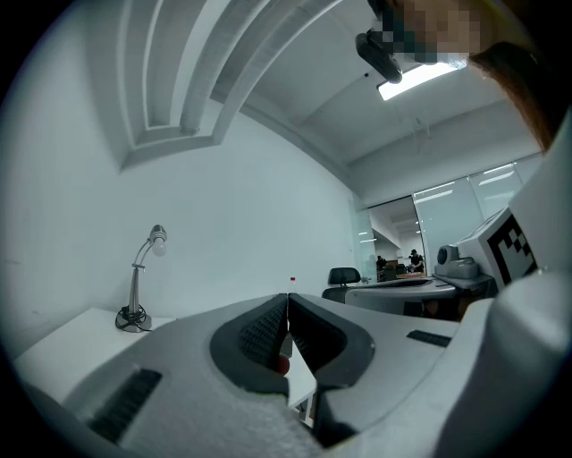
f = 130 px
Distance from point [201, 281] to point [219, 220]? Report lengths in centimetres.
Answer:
36cm
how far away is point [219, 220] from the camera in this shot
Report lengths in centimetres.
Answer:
75cm
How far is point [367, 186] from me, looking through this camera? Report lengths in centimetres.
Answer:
245cm
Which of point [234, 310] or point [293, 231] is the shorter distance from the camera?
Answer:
Point [234, 310]
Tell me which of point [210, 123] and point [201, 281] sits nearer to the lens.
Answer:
Point [201, 281]
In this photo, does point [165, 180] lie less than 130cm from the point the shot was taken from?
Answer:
Yes
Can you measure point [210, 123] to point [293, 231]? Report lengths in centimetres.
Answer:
110cm
